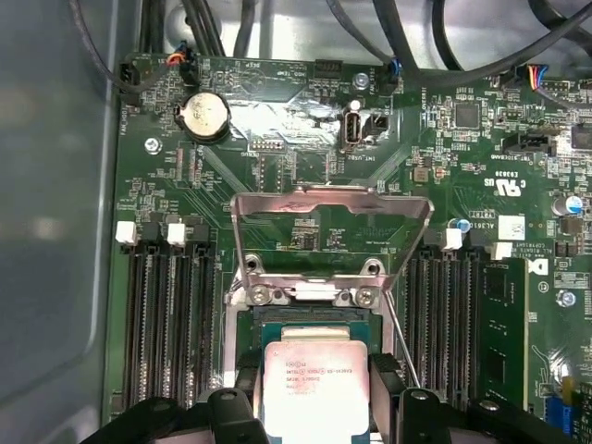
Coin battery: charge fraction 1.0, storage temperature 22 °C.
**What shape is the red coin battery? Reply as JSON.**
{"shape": "round", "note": "the coin battery is silver, not red"}

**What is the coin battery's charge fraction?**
1.0

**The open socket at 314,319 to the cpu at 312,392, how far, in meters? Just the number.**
0.029

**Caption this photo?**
Robot gripper handling a computer chip

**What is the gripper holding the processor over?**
The processor is held over the socket on the motherboard.

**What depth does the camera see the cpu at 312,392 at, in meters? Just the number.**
0.145

